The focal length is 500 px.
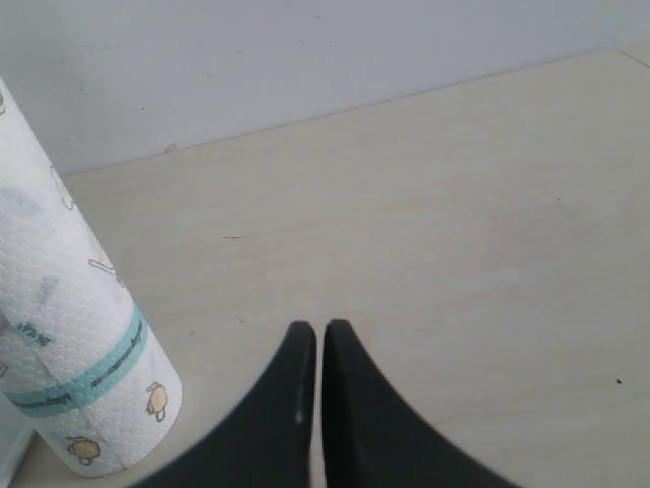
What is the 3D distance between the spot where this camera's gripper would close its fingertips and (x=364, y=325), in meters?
0.241

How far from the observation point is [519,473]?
25.3 cm

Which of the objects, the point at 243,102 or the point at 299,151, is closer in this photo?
the point at 299,151

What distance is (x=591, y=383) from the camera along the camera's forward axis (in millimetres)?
282

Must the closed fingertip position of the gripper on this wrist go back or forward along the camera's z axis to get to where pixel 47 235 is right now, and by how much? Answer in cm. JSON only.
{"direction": "forward", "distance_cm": 12.3}

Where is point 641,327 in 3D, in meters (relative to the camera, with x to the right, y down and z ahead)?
(0.191, 0.063, 0.304)

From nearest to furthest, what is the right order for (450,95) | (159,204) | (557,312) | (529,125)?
(557,312), (529,125), (159,204), (450,95)

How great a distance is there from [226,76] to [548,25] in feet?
1.320

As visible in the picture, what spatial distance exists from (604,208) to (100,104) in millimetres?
591

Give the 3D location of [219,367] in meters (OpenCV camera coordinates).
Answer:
(-0.073, 0.102, 0.357)

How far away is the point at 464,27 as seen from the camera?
61.5 cm

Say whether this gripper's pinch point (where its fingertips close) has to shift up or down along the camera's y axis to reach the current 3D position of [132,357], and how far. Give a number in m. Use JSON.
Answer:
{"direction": "down", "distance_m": 0.046}

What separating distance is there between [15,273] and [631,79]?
0.610 m

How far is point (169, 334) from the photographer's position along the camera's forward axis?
39.6cm

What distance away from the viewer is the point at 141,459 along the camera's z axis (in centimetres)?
31.1

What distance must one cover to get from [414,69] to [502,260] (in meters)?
0.348

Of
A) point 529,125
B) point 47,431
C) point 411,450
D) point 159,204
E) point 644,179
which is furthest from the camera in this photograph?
point 159,204

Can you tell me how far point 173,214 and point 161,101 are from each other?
0.187 meters

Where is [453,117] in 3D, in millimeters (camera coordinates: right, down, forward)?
(152, -123, 586)

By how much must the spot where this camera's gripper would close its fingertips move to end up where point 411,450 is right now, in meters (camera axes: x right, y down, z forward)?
(0.012, -0.001, -0.053)

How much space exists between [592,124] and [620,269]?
21.5 centimetres

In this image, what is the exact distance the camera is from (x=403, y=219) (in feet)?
1.470

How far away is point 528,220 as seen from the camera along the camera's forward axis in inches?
16.04

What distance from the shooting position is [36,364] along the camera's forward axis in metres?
0.256

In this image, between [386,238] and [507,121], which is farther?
[507,121]

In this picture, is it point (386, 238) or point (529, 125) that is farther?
point (529, 125)

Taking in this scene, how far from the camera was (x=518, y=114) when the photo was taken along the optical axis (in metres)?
0.554
